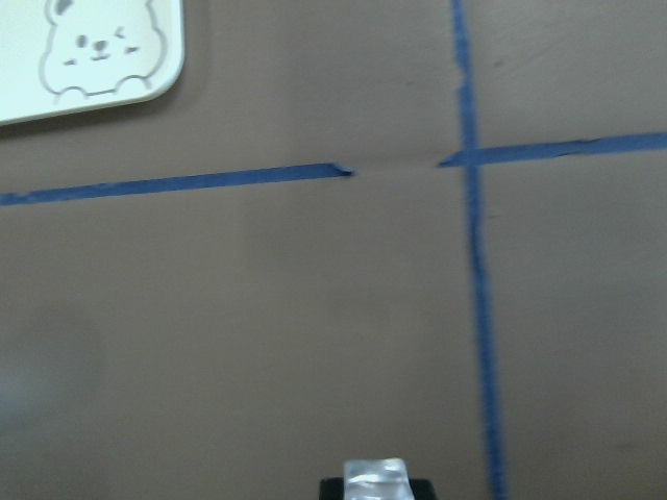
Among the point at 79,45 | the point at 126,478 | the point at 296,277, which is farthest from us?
the point at 79,45

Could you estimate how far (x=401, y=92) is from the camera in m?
0.311

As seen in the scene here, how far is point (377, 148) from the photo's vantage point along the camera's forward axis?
31.2 centimetres

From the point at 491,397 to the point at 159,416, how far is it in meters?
0.223

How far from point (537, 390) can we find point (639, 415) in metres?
0.053

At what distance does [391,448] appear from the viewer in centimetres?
29.6

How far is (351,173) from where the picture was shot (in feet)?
1.033

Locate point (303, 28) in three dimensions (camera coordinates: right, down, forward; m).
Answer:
(-0.021, -0.151, 0.332)

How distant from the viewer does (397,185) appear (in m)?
0.307

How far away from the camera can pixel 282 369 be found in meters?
0.317

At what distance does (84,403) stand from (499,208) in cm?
32.1

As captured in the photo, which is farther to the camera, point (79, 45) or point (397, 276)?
point (79, 45)

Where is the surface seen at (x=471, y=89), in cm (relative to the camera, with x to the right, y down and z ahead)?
(8.5, -9.9, 30.0)

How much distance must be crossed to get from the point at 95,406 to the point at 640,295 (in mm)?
366

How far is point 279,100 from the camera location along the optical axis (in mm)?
332

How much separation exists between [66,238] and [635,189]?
0.388 meters

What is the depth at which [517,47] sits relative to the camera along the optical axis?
295mm

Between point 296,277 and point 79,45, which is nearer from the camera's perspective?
point 296,277

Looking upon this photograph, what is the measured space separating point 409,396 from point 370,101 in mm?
189

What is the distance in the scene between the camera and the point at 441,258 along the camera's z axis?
0.973 ft

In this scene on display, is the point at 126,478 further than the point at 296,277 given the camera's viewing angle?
Yes

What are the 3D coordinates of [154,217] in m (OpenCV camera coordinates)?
(-0.131, -0.023, 0.350)

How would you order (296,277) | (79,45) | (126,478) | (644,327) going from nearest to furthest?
(644,327)
(296,277)
(126,478)
(79,45)
